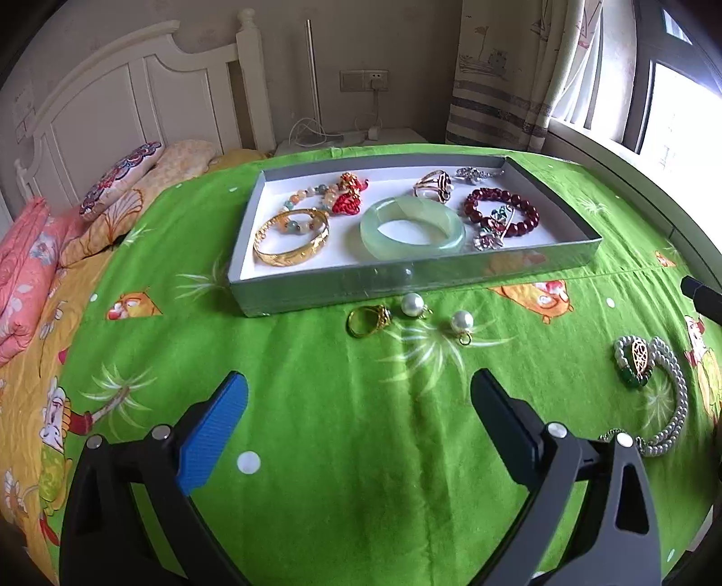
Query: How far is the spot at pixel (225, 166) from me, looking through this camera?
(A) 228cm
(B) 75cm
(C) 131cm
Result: B
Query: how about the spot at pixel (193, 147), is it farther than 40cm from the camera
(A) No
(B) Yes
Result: B
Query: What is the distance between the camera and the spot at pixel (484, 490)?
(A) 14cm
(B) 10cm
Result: B
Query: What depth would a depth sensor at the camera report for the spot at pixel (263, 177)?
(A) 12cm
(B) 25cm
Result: B
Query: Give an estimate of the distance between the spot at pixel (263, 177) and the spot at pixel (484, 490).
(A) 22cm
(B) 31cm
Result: B
